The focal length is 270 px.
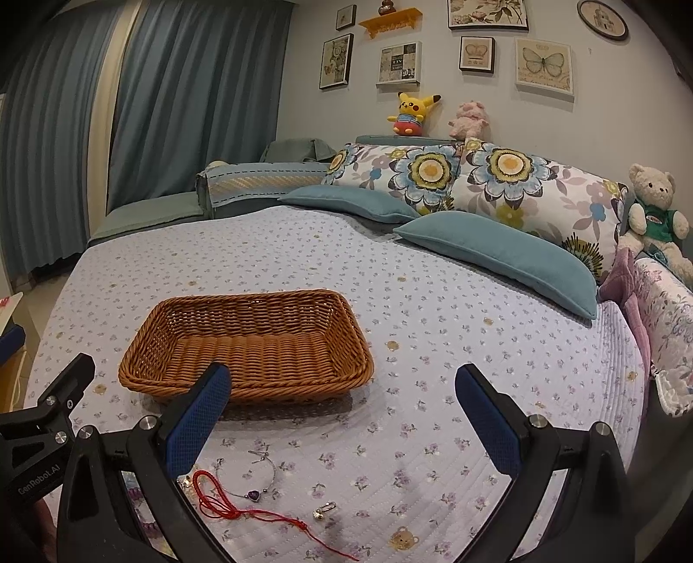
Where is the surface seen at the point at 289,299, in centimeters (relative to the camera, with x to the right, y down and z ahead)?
(-8.4, 1.6, 39.1)

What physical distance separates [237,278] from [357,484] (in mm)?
481

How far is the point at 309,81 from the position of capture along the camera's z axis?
5.547 ft

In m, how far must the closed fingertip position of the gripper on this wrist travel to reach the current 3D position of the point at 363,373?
0.138

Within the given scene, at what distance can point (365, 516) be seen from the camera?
165 millimetres

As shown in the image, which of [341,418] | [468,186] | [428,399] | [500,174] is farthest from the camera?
[468,186]

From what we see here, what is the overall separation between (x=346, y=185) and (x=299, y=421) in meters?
1.102

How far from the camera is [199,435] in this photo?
0.077 metres

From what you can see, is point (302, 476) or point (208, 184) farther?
point (208, 184)

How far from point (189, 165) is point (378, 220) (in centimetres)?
195.7

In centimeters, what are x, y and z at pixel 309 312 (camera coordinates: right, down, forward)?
(-5.5, 3.5, 40.1)

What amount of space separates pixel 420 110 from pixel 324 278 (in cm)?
109.6

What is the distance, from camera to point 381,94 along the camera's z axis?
1.295 m

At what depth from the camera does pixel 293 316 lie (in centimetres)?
39.5

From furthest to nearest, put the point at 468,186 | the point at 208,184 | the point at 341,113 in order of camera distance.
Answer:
the point at 341,113
the point at 208,184
the point at 468,186

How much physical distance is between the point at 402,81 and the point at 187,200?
5.079 feet

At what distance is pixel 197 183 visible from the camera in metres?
1.291

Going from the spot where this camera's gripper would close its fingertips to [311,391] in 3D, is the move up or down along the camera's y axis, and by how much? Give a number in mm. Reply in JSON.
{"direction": "down", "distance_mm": 59}

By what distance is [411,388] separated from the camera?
316 millimetres

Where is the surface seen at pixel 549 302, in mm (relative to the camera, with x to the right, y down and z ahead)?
(506, 33, 520)

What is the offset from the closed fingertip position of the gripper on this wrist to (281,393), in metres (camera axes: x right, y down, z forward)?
(-0.060, 0.061, 0.099)

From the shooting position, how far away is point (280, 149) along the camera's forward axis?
196.3 cm

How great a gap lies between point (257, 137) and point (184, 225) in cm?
167.6

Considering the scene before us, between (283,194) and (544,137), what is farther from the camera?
(283,194)

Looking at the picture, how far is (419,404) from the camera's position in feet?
0.960

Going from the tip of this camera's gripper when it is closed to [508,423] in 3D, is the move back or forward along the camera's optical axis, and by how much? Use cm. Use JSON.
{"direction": "back", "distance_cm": 6.3}

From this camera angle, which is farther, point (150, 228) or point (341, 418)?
point (150, 228)
